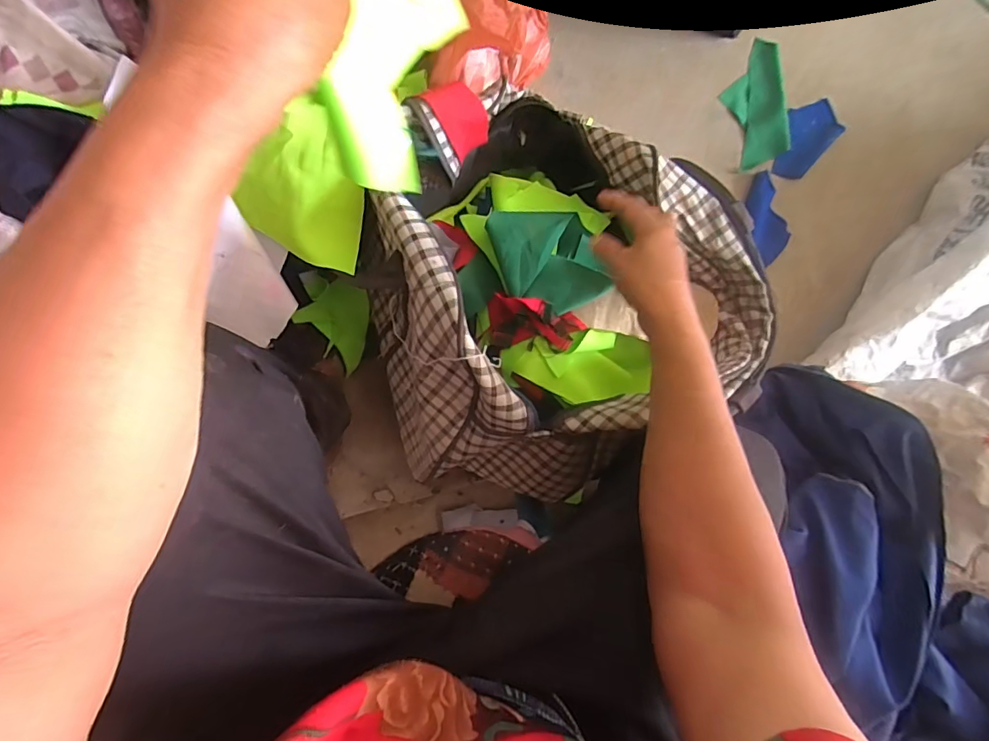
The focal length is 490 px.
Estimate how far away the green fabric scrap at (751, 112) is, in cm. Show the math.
Endpoints: (755, 39), (771, 162)
True size ≈ 18.7 cm
Size in pixels = √((771 - 755)² + (162 - 39)²) = 124 px
Distance from the camera = focal length × true size / size in pixels = 490 × 18.7 / 124 = 73.9 cm
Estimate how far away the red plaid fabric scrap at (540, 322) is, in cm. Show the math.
Endpoints: (487, 327), (586, 327)
True size ≈ 11.0 cm
Size in pixels = 586 - 487 = 99 px
Distance from the camera = focal length × true size / size in pixels = 490 × 11.0 / 99 = 54.4 cm
